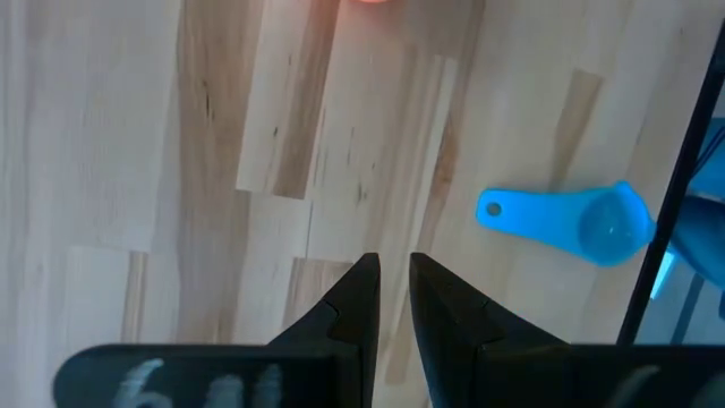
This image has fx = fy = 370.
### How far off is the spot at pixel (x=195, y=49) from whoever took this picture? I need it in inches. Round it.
8 in

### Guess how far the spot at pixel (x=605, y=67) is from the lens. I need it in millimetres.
286 mm

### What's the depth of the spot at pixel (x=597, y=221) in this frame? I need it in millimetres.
277 mm

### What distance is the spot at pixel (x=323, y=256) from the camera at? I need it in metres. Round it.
0.26 m

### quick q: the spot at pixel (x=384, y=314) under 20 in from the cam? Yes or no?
yes

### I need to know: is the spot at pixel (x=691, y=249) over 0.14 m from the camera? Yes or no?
yes

